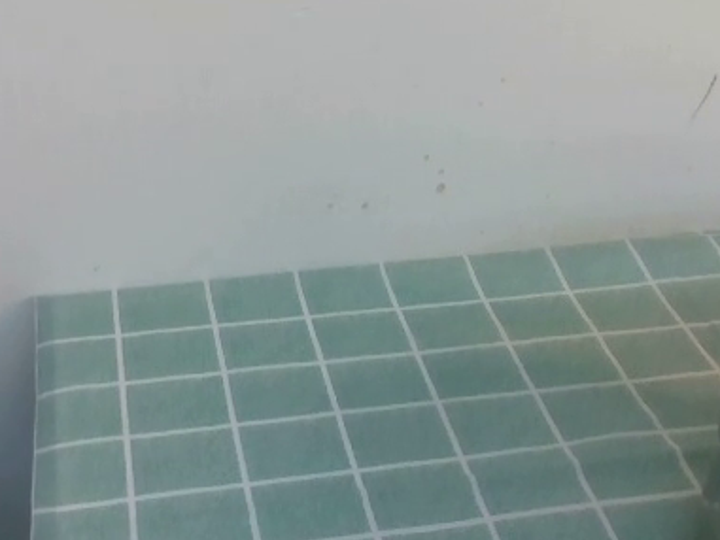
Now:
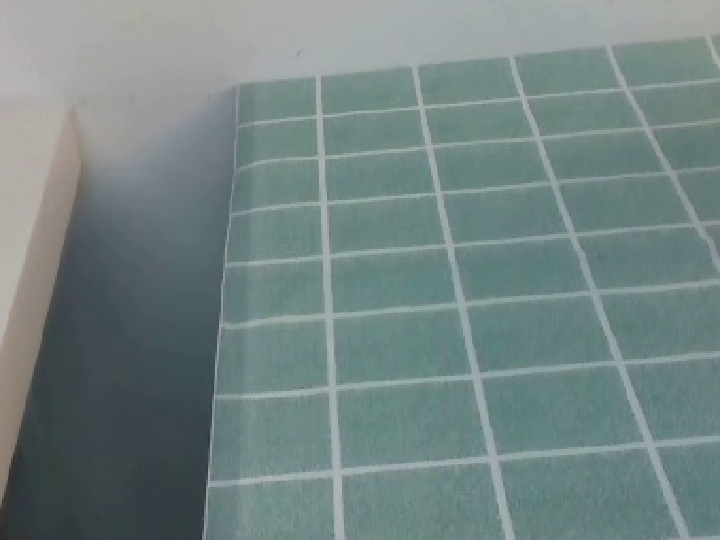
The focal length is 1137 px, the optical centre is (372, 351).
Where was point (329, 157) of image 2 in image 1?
[129, 383]
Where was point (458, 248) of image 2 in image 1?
[254, 487]
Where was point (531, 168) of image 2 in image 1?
[317, 397]
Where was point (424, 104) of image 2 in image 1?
[217, 323]
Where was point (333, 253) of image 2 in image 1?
[138, 496]
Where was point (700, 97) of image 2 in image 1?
[461, 320]
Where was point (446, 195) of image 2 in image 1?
[241, 427]
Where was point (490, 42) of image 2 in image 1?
[275, 259]
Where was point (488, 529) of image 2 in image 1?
out of view
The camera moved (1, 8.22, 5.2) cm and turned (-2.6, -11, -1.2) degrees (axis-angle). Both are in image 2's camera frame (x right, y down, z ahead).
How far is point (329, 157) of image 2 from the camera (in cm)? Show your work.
In image 1: (129, 383)
Lens distortion: small
Corrected for the turn = (129, 383) rotated by (2.6, 11, 1.2) degrees = (351, 328)
Shift in y = 328 − 157 = 171 px
Pixels from centre = 328 − 351 = -23 px
Depth = (focal length × move down − pixels from centre × move ahead) / shift = (1137 × 8.22 − (-23) × 5.2) / 171 = (9346.14 − (-119.6)) / 171 = 9465.74 / 171 = 55.4 cm
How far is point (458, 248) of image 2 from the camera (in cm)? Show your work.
In image 1: (254, 487)
Lens distortion: small
Corrected for the turn = (254, 487) rotated by (2.6, 11, 1.2) degrees = (471, 434)
Shift in y = 434 − 248 = 186 px
Pixels from centre = 434 − 351 = 83 px
Depth = (focal length × move down − pixels from centre × move ahead) / shift = (1137 × 8.22 − 83 × 5.2) / 186 = (9346.14 − 431.6) / 186 = 8914.54 / 186 = 47.9 cm
